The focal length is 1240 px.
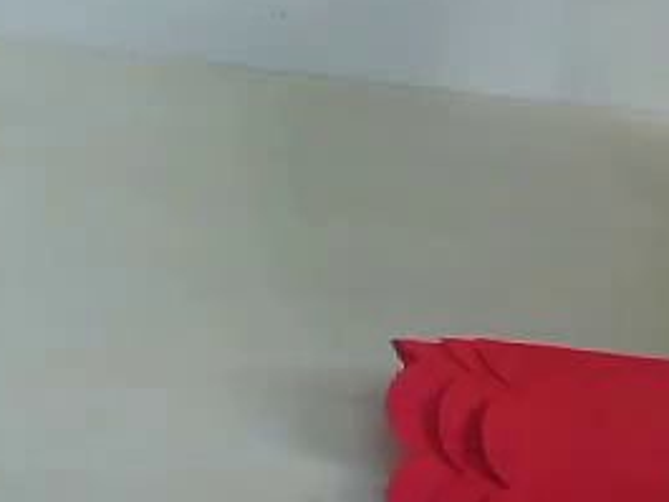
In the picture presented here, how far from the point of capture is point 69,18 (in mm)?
665

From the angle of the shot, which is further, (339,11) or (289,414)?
(339,11)

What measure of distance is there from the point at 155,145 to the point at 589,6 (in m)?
0.241

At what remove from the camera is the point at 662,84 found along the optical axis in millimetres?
679

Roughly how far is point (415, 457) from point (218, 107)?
29.8 cm

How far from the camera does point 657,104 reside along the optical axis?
685mm

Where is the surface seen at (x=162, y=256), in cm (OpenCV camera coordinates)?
(-6.9, 0.2, 49.8)

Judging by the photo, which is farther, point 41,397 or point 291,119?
point 291,119

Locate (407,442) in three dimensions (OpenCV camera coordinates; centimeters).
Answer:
(2.3, 5.9, 38.3)

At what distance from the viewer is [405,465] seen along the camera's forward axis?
0.376 m

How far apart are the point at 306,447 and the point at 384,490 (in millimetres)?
32

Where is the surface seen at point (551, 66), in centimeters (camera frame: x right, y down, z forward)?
(11.6, -9.8, 67.5)

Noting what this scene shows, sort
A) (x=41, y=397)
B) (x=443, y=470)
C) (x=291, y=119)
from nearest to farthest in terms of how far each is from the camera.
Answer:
(x=443, y=470) < (x=41, y=397) < (x=291, y=119)

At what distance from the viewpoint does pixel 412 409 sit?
1.277 feet

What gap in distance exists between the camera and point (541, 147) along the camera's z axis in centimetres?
63.2

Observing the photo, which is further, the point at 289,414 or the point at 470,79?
the point at 470,79

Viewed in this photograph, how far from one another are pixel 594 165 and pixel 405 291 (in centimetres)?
16.9

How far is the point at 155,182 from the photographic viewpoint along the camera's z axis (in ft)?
1.812

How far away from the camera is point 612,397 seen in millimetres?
404

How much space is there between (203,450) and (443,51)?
0.339m

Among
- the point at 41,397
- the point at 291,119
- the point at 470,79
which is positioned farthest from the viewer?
the point at 470,79

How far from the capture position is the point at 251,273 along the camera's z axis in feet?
1.623

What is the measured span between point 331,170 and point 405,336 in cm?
13.9
